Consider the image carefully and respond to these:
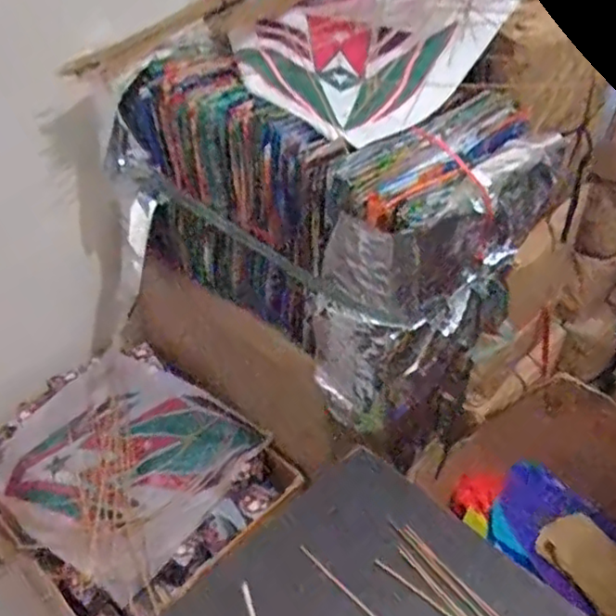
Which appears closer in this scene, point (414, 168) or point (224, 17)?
point (414, 168)

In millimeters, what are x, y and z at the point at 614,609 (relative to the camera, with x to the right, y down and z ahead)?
(597, 586, 1241)

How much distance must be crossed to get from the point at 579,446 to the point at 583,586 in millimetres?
318

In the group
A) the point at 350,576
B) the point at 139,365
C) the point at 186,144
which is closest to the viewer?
the point at 350,576

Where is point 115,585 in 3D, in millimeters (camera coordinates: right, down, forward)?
(-314, 453, 1038)

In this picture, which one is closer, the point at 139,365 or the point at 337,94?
the point at 337,94

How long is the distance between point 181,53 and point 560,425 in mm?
1127

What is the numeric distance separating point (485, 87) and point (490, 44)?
0.200 ft

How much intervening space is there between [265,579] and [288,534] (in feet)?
0.201

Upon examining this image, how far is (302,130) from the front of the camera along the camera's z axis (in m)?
0.830

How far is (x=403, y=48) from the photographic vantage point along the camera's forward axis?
3.182 ft

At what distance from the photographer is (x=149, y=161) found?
1092 millimetres

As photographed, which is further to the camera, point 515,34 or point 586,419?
point 586,419

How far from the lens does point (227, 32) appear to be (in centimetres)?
103.8

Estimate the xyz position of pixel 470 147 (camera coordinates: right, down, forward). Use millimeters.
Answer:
(223, -220, 873)

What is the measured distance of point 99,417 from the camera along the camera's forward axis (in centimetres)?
121.9

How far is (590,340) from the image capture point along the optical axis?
5.809 ft

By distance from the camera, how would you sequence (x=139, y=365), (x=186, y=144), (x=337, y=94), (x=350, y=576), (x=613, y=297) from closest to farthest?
(x=350, y=576), (x=337, y=94), (x=186, y=144), (x=139, y=365), (x=613, y=297)

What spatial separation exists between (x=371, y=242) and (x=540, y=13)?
45.9 centimetres

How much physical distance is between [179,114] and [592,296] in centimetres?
122.9

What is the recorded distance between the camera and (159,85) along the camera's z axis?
96.5 centimetres

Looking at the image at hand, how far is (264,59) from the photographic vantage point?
3.099 feet

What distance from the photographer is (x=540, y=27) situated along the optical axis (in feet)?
3.108
